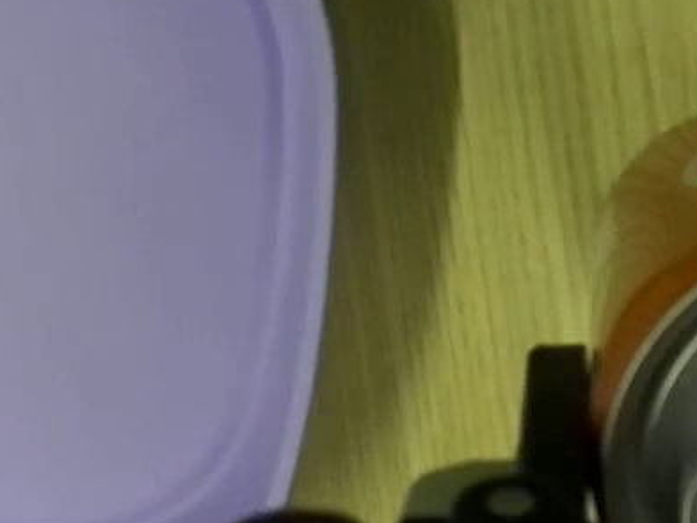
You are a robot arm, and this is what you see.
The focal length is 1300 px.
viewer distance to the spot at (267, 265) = 27.8 cm
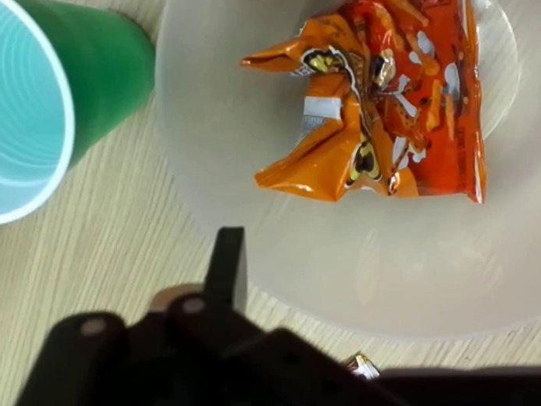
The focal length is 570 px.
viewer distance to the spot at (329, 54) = 24.2 cm
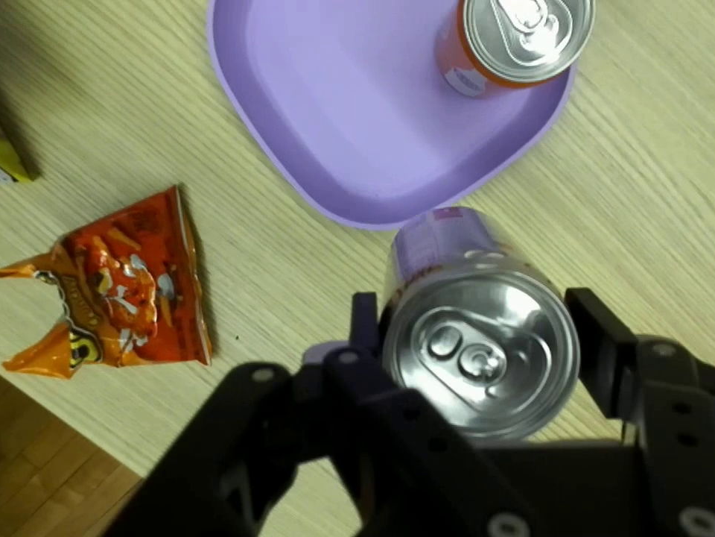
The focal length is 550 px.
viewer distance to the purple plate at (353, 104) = 33.9 cm
